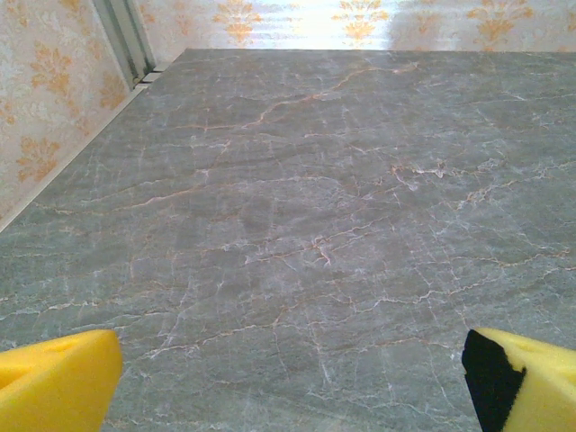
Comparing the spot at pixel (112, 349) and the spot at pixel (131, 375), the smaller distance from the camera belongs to the spot at pixel (112, 349).
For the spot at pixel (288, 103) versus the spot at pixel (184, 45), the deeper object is the spot at pixel (184, 45).
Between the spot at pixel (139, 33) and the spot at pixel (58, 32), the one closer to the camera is the spot at pixel (58, 32).
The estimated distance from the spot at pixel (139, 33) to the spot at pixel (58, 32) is 0.109 metres.
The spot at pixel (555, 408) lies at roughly 0.062 metres from the camera.
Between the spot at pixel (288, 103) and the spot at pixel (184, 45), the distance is 0.215 metres.
